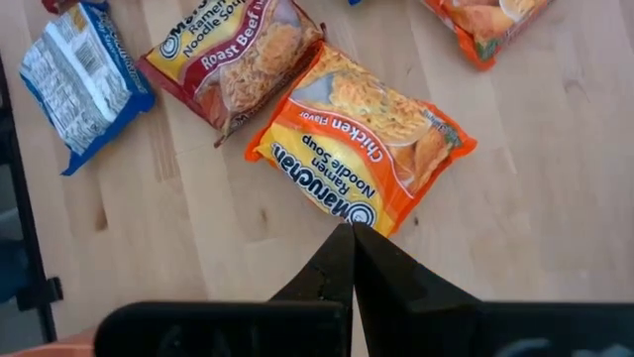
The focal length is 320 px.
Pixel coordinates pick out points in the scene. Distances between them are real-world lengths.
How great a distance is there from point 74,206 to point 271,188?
0.714 feet

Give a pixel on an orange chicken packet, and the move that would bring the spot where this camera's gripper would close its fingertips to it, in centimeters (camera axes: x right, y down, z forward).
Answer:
(362, 149), offset (2.2, -4.1, 12.7)

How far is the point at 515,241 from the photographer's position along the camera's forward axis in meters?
0.245

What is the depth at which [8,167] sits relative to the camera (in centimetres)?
34.7

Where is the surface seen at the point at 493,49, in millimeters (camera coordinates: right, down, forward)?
(128, -95, 231)

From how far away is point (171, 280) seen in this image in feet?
1.003

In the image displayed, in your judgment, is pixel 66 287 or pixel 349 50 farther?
pixel 66 287

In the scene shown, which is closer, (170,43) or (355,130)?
(355,130)

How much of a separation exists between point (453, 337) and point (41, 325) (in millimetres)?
449

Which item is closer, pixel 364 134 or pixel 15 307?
pixel 364 134

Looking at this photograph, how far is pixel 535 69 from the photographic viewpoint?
24.3 cm

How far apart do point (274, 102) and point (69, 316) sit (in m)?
0.308

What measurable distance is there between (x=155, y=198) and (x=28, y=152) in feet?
0.542

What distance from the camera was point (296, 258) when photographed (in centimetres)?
28.1

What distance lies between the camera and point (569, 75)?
0.782 ft

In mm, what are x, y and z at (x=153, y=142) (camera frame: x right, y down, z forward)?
(-161, -37, 311)

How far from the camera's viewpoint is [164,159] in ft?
1.012

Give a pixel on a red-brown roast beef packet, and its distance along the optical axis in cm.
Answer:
(233, 68), 24.8 cm

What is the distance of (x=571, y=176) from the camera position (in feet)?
0.779
